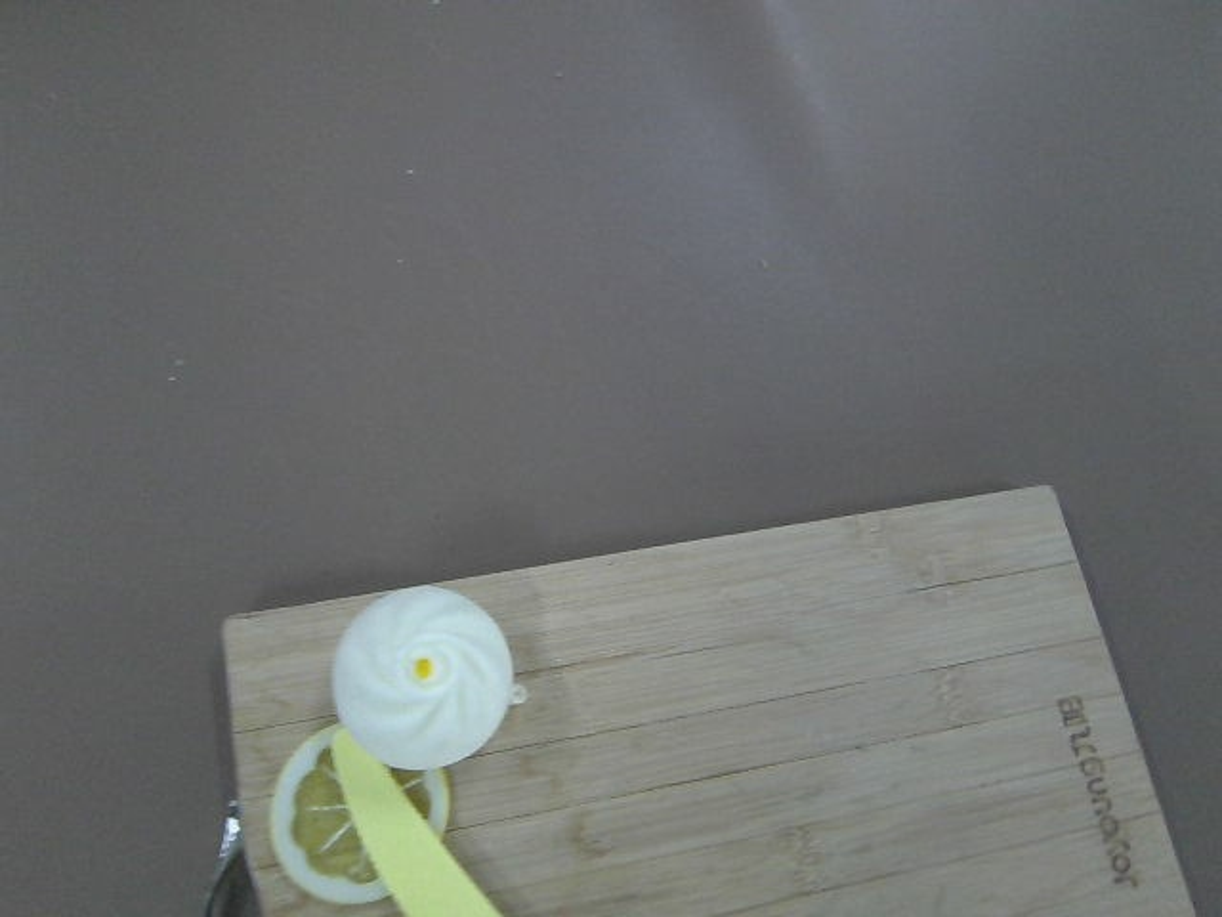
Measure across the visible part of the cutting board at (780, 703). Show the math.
True size ≈ 23.4 cm
Opposite edges: (523, 706), (1124, 701)
Apparent size = sqrt((1124 - 523)^2 + (706 - 701)^2) = 601 px
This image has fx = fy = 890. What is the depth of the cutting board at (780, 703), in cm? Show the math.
Depth = focal length * true size / apparent size = 890 * 23.4 / 601 = 34.7 cm
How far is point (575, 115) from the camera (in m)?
0.41
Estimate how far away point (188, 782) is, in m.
0.31
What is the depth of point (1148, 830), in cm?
33.3
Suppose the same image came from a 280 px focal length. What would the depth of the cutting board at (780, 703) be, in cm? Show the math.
Depth = focal length * true size / apparent size = 280 * 23.4 / 601 = 10.9 cm
